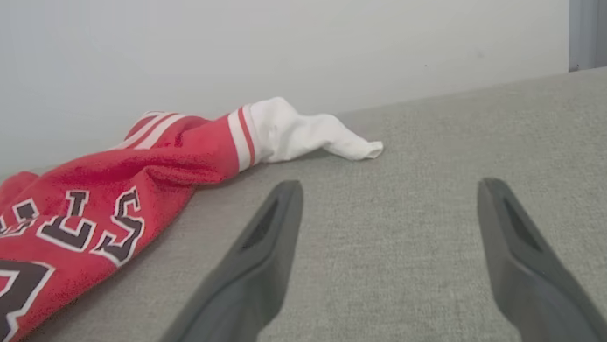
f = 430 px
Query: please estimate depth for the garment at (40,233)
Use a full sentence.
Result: The distance between the lens and the garment at (40,233) is 10.6 in.
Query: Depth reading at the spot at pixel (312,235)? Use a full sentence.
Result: The camera is separated from the spot at pixel (312,235) by 10.0 in.
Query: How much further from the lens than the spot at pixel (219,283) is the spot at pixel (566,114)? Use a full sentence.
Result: The spot at pixel (566,114) is farther from the camera than the spot at pixel (219,283) by 7.2 in.
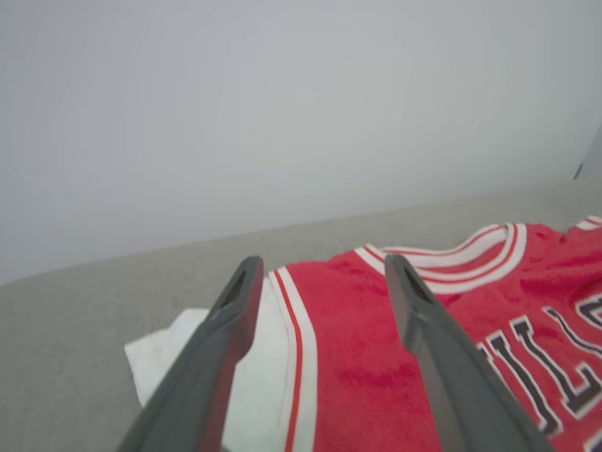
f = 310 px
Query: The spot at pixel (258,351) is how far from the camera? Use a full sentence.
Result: The camera is separated from the spot at pixel (258,351) by 9.5 in.
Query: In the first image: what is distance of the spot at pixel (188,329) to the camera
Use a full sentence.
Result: The z-distance from the camera to the spot at pixel (188,329) is 2.9 in.
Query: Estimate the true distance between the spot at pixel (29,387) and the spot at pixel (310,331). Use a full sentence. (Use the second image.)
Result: In the real scene, the spot at pixel (29,387) and the spot at pixel (310,331) are separated by 8.4 in, point to point.
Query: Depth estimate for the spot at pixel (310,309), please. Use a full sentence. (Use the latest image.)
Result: In camera coordinates, the spot at pixel (310,309) has a depth of 10.5 in.
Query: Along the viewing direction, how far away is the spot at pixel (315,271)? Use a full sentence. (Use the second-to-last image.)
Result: The depth of the spot at pixel (315,271) is 9.2 in.
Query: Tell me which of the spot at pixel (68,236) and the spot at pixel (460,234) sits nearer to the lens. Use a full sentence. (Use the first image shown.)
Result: Checking the spot at pixel (68,236) against the spot at pixel (460,234), the one with less depth is the spot at pixel (460,234).
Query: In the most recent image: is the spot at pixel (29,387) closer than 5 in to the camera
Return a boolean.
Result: False
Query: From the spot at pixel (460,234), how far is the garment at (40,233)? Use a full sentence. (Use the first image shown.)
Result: The actual distance between the spot at pixel (460,234) and the garment at (40,233) is close to 9.0 in.
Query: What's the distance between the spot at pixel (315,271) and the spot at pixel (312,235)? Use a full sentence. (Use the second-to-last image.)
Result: The real-world distance between the spot at pixel (315,271) and the spot at pixel (312,235) is approximately 1.0 in.
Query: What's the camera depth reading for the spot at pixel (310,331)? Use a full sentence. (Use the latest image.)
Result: The distance between the camera and the spot at pixel (310,331) comes out to 9.9 in.
